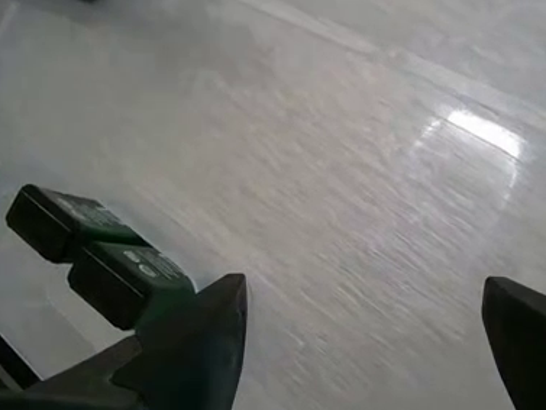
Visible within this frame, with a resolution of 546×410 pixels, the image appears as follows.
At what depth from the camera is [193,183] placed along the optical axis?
1.274 ft

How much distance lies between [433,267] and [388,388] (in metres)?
0.08

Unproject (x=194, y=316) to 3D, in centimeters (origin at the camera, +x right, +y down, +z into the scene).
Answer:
(-1.3, 1.9, 8.3)

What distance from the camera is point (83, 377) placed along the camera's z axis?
0.06m

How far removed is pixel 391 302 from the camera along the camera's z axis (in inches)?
11.96

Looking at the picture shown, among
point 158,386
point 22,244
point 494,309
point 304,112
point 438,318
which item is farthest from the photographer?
point 22,244

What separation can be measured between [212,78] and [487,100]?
217 millimetres

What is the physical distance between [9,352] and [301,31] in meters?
0.38

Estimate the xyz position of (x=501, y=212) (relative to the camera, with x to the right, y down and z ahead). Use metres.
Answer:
(0.144, 0.004, 0.282)

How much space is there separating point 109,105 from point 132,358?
40.9 centimetres

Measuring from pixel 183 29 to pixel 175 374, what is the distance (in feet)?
1.30

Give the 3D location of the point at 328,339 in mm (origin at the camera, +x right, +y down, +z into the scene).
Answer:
(38, 92, 319)

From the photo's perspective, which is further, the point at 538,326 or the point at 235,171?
the point at 235,171

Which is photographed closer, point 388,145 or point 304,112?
point 388,145

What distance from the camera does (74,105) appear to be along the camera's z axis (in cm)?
46.1

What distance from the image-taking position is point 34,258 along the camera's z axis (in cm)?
44.9

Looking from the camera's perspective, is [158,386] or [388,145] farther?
[388,145]

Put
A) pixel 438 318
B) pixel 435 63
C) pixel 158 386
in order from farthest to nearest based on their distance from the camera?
1. pixel 435 63
2. pixel 438 318
3. pixel 158 386

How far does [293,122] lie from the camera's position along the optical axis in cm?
35.7

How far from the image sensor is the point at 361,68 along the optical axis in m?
0.34

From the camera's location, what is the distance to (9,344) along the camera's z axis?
0.44m

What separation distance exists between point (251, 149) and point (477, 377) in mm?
225

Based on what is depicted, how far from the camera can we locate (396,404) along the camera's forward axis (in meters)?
0.29
